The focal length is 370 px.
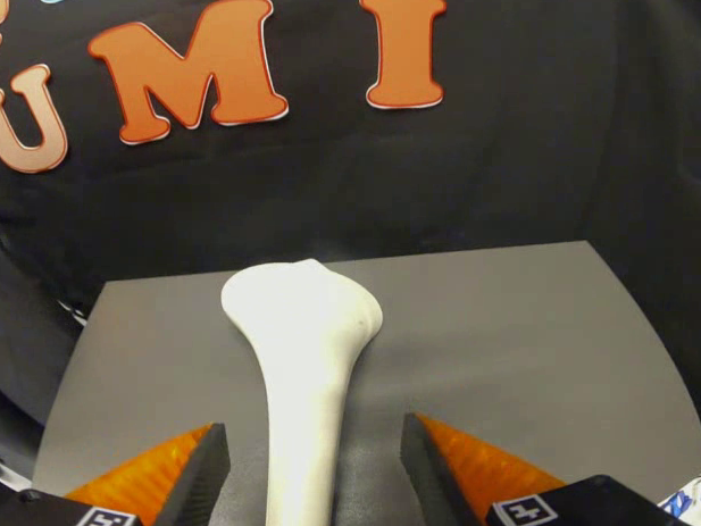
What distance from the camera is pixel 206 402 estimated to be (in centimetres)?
23.0

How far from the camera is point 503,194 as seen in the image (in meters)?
0.916

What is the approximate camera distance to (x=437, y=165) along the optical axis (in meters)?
0.852

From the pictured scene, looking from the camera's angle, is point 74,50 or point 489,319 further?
point 74,50

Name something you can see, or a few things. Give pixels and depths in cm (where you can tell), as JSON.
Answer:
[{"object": "grey table", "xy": [540, 334], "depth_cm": 27.0}, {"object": "white garment steamer", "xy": [301, 402]}]

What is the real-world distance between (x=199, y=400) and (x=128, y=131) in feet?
2.435

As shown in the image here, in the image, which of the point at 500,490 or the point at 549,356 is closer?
the point at 500,490

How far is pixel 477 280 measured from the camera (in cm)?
32.5

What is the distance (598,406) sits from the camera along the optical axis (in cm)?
21.0

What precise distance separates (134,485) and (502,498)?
4.28 inches

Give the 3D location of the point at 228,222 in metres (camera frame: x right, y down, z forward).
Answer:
(-0.298, -0.119, 0.880)

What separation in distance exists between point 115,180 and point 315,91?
0.528m

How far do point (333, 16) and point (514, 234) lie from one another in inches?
31.32

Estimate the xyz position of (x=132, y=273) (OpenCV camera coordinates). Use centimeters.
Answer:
(-63.2, 2.8, 95.2)

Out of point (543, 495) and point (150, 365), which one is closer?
point (543, 495)

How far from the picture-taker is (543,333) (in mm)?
271

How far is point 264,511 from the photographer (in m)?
0.167

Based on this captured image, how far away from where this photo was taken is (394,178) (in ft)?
2.838
